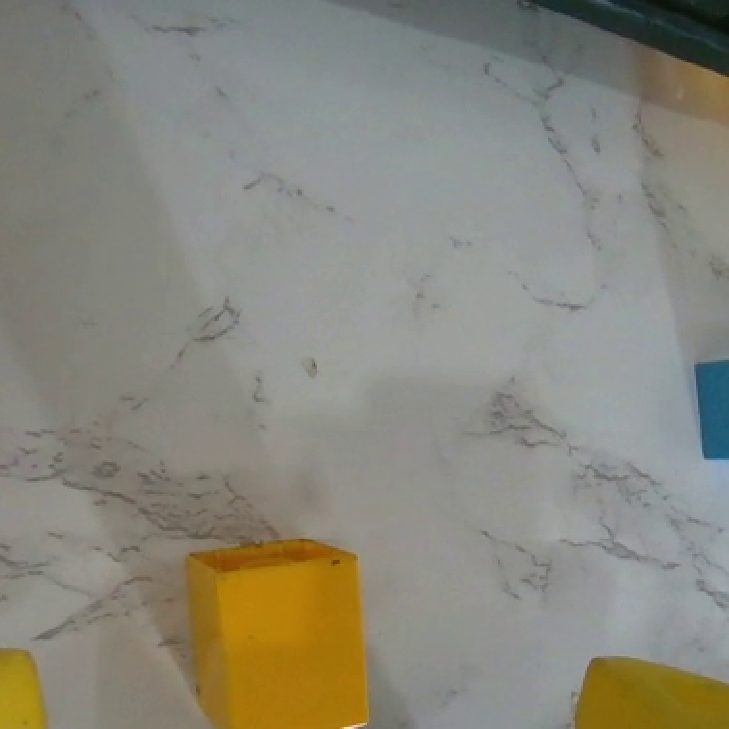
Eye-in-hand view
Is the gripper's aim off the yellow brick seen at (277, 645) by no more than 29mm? No
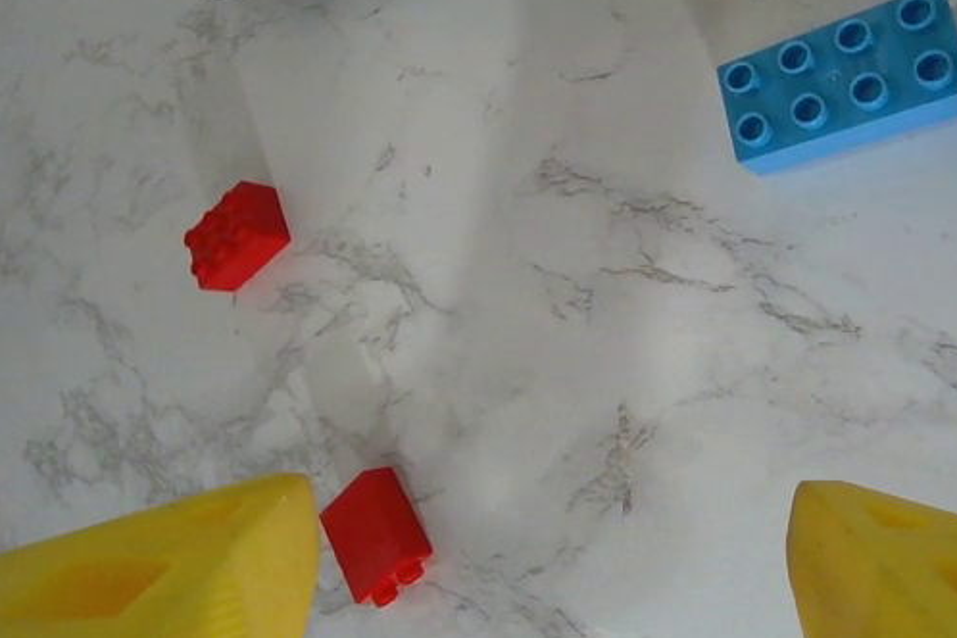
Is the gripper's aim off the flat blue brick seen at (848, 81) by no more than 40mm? No
